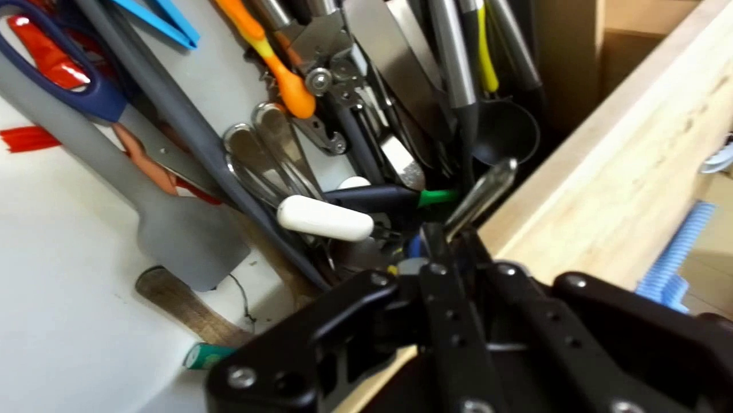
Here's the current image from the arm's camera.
(1) What depth does the camera see the surface at (553, 189) at? A rough figure will do.
Solution: 29 centimetres.
(2) Is the surface at (613, 183) less than 10 centimetres out from the lens?
Solution: No.
(3) Give the 3D distance separating the surface at (615, 18) and the surface at (613, 183). A rough figure will do.
Solution: 19 centimetres.
(4) Need the closer of the surface at (476, 50) and the surface at (88, 323) to the camera.
Solution: The surface at (88, 323).
(5) Please determine how far apart the surface at (476, 50) and the surface at (55, 273) are. A rough figure will do.
Solution: 39 centimetres.
(6) What distance is there between the surface at (88, 323) and the surface at (553, 189)? A rough figure will do.
Solution: 36 centimetres.
